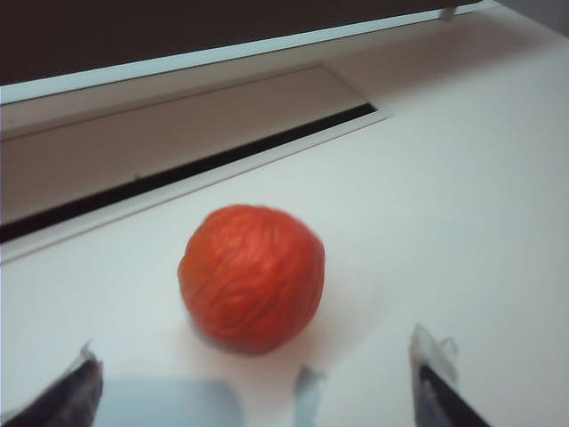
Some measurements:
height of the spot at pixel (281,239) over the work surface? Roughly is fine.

7 cm.

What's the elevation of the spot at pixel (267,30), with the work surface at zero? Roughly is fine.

3 cm.

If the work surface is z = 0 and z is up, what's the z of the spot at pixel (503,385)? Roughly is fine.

0 cm.

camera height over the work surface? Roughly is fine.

21 cm.

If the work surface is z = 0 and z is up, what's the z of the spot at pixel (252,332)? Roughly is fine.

4 cm.

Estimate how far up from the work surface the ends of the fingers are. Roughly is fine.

12 cm.

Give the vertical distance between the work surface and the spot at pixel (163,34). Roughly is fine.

4 cm.

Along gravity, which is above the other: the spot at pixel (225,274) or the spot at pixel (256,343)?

The spot at pixel (225,274).

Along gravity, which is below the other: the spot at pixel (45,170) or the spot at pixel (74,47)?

The spot at pixel (45,170).

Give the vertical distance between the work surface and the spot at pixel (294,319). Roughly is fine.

5 cm.

